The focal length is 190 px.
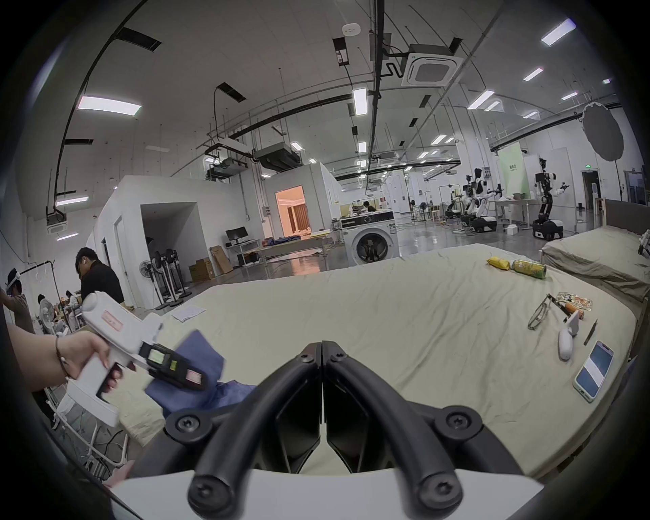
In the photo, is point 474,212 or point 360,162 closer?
point 474,212

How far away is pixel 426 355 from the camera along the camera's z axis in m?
0.34

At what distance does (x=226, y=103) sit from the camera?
4.17 m

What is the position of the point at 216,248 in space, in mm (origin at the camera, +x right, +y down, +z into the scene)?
(-3315, -372, 5267)

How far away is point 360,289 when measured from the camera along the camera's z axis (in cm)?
78.2

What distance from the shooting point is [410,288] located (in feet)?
2.20

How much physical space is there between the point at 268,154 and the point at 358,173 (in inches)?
151.06

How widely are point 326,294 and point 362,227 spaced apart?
4.523 feet

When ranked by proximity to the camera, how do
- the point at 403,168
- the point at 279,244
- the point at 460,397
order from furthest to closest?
1. the point at 403,168
2. the point at 279,244
3. the point at 460,397

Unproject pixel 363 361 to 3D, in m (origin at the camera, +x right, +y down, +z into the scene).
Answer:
(0.085, 0.224, 0.385)

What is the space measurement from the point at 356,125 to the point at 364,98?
4891mm

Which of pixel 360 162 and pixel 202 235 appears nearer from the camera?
pixel 202 235

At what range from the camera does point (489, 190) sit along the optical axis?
3340 mm

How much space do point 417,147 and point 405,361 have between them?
9.54 meters

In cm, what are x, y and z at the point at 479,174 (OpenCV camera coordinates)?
(373.8, -208.8, 335.5)

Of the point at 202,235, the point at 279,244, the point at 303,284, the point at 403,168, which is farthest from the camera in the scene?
the point at 403,168

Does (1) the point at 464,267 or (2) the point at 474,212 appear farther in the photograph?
(2) the point at 474,212

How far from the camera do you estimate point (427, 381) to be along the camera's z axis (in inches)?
10.96

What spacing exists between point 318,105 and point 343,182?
427.6cm

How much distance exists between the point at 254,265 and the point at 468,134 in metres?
8.68

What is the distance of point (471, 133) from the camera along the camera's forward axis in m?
4.49

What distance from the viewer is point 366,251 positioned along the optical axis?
7.171 feet

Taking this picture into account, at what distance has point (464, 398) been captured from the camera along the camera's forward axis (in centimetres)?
21.0
